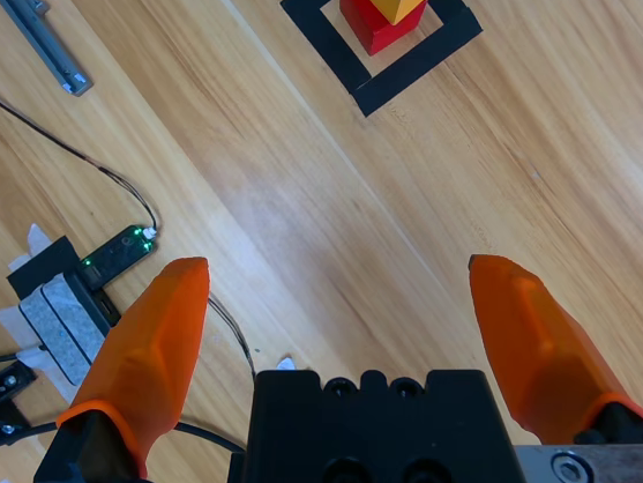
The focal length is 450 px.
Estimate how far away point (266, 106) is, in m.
0.324
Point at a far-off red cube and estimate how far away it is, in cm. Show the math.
Position in the image: (372, 28)
Endpoints: (340, 9), (410, 31)
Size in pixels = sqrt((410 - 340)^2 + (31 - 9)^2) = 73 px
Physical size ≈ 5.0 cm
Distance = focal length * physical size / size in pixels = 450 * 5.0 / 73 = 30.8 cm
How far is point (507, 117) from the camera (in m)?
0.321
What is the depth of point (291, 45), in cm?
32.1
